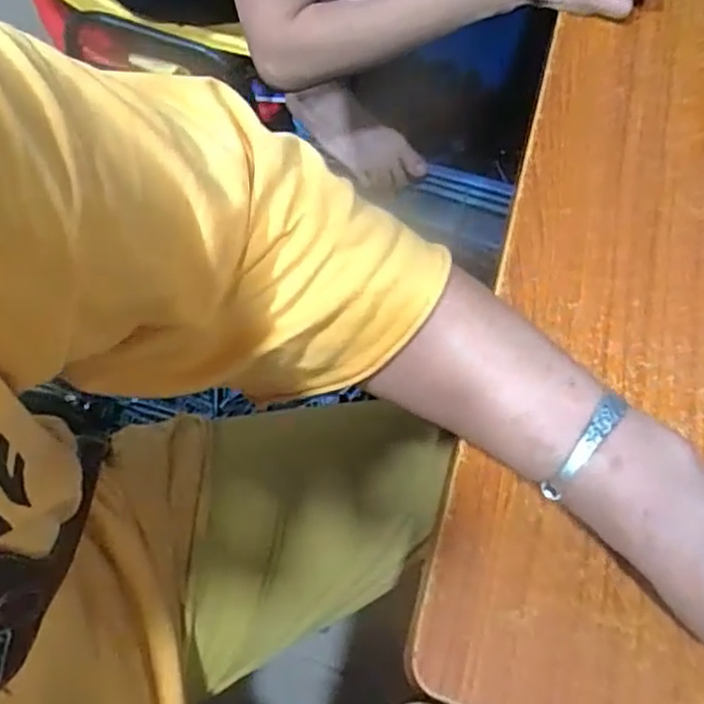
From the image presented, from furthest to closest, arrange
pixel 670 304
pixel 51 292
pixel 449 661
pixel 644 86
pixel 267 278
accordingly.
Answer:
pixel 644 86, pixel 670 304, pixel 449 661, pixel 267 278, pixel 51 292

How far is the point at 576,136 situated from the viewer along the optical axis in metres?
0.488

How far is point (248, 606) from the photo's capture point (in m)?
0.440

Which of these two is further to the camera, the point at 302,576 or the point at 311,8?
the point at 311,8

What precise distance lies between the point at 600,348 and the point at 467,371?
0.151m

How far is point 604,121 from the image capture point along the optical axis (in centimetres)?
49.8

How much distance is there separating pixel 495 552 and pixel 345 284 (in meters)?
0.159

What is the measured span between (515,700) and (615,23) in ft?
1.637

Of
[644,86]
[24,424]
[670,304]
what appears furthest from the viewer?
[644,86]

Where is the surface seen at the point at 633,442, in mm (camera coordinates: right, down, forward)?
(116, 37, 288)

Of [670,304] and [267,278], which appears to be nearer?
[267,278]

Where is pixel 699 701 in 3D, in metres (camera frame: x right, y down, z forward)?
(0.158, 0.158, 0.329)

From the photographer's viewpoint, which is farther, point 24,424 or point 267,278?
point 267,278

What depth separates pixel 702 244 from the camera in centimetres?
44.4

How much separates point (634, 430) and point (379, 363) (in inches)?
4.34

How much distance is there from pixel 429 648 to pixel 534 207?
0.909 ft

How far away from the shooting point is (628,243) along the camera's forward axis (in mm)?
441

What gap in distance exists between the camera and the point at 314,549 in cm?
45.3

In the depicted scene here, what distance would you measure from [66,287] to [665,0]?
571mm

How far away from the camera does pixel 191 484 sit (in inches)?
17.23

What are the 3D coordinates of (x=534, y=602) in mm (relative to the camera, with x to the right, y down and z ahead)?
(88, 119, 341)

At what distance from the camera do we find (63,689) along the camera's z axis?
0.915ft

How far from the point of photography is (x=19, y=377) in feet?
0.802
